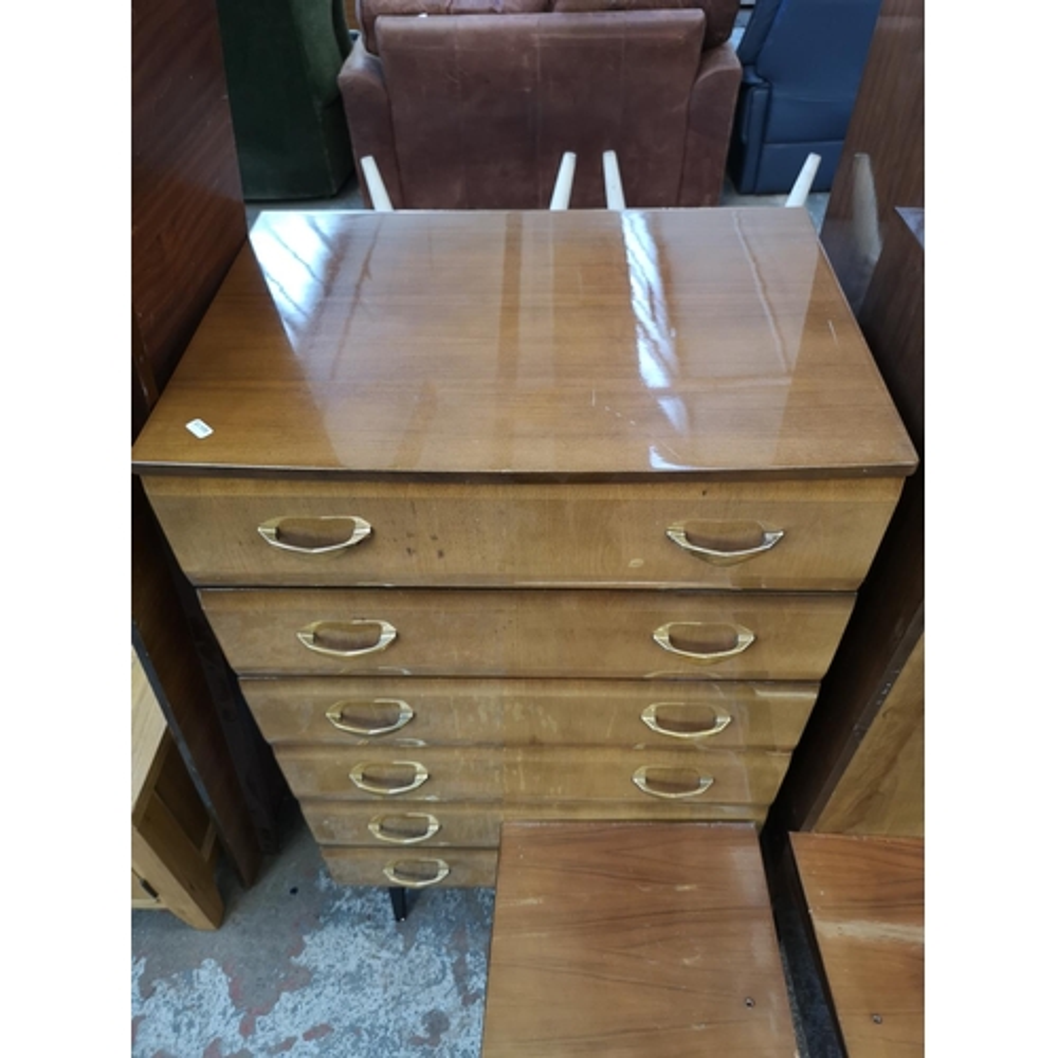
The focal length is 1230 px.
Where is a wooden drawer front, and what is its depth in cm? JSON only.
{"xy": [525, 534], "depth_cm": 122.6}
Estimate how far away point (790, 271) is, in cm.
137.9
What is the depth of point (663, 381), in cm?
124.4
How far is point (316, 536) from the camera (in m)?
1.241
